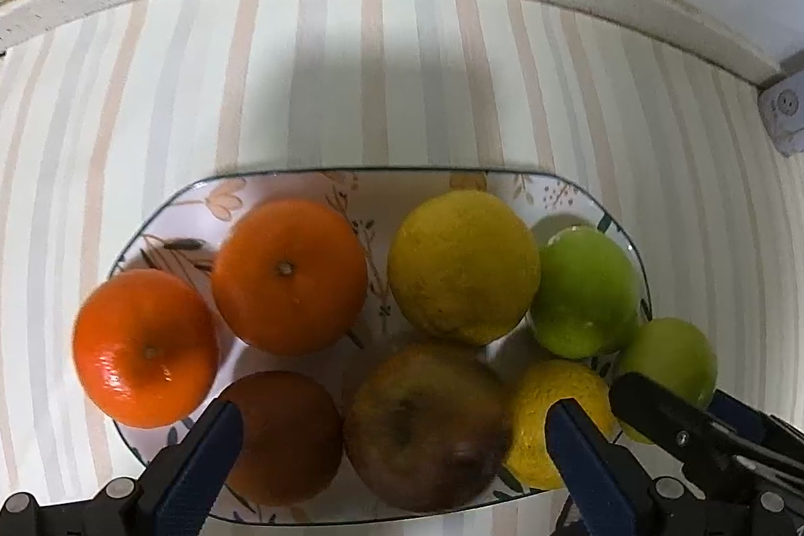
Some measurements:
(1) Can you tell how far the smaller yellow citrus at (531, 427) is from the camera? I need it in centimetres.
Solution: 15.1 centimetres
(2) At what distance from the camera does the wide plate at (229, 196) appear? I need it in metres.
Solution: 0.174 metres
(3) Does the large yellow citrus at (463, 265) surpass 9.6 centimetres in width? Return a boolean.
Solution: False
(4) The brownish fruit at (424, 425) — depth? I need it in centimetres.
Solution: 12.7 centimetres
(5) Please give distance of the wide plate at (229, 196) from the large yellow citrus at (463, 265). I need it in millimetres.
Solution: 109 millimetres
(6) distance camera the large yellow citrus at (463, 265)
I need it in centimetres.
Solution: 14.1 centimetres
